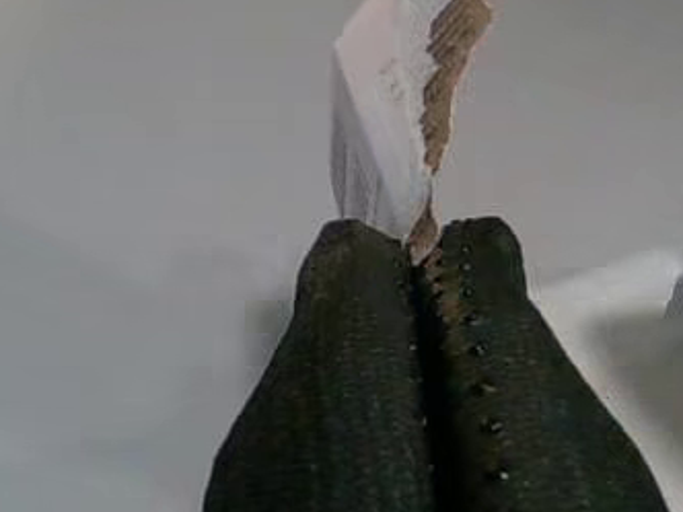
### does the camera sit more than 9cm from the spot at (509,362)
Format: JSON
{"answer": false}

### what is distance of the spot at (511,434) to the camera
Use centimetres. Format: JSON
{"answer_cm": 6.4}

### If I'm looking through this camera, how far away is the spot at (85,447), in centimetres? Format: JSON
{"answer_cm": 15.9}

### So how far is the spot at (509,362) from the spot at (352,389), in centimetres? Format: JSON
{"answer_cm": 1.4}

### Of the spot at (591,282) and the spot at (533,367), is the latter farther from the camera? Format: JSON
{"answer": false}

### Measure the spot at (591,282) to the spot at (533,367), straight line. Use centimetres. Format: JSON
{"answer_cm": 17.9}

